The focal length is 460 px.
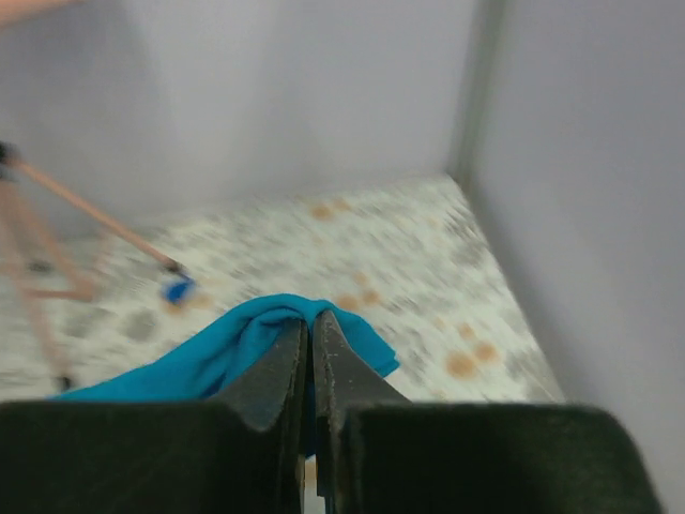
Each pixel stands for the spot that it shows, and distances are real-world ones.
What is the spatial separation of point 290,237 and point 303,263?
6.3 centimetres

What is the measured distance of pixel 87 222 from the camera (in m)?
0.81

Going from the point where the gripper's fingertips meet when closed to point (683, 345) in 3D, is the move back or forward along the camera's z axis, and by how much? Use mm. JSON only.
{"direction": "forward", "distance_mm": 292}

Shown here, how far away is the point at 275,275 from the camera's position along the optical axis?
0.72 meters

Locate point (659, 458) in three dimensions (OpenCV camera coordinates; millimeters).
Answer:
(326, 208, 491)

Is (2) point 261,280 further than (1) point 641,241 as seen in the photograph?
Yes

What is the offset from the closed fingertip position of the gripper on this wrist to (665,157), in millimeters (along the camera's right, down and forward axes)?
(296, -108, 278)

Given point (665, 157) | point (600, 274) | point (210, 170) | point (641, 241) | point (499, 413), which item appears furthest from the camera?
point (210, 170)

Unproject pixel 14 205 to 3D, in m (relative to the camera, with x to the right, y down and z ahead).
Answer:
(-0.393, -0.062, 0.527)

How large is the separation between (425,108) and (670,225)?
1.368 ft

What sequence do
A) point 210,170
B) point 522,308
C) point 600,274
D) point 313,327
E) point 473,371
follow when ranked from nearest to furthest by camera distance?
1. point 313,327
2. point 600,274
3. point 473,371
4. point 522,308
5. point 210,170

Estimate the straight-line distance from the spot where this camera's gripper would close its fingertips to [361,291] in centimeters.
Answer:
55.5

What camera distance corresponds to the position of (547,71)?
57.2cm

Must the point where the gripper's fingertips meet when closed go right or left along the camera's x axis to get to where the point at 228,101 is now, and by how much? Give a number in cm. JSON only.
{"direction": "left", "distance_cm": 16.1}

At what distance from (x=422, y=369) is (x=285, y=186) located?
0.40m

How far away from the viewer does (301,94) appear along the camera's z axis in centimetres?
69.7

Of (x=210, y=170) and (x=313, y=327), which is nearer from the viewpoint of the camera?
(x=313, y=327)

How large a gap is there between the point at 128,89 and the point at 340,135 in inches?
12.91

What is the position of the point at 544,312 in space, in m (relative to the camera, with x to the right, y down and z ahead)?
(0.279, 0.077, 0.658)

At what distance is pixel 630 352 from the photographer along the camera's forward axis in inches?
20.05

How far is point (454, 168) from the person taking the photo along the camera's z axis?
853 mm

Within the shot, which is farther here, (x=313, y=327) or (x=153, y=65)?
(x=153, y=65)

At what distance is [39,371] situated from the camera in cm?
63.4

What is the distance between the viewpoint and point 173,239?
782 millimetres

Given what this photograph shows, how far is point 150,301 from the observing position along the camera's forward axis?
27.73 inches

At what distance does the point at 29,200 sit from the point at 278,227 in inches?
16.80

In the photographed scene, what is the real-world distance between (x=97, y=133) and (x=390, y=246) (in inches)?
19.13
